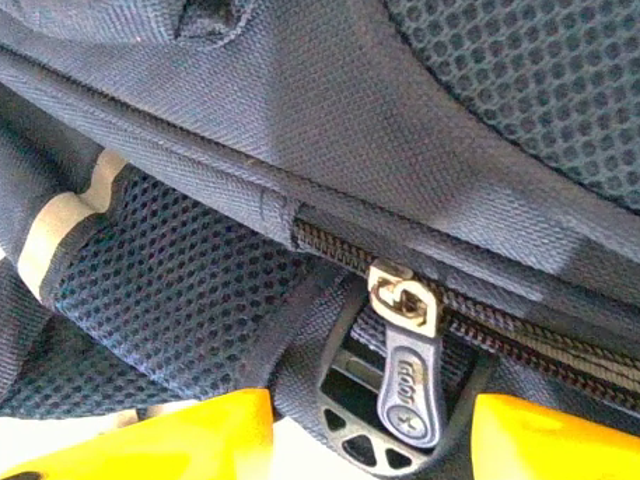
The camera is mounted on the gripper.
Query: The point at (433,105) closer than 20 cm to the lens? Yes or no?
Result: yes
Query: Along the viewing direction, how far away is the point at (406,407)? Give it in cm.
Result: 10.1 cm
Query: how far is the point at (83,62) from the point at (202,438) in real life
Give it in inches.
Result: 3.1 in
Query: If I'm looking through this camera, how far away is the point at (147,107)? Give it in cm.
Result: 10.8 cm
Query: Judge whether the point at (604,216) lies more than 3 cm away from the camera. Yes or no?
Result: yes
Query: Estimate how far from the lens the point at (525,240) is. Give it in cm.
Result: 7.4 cm
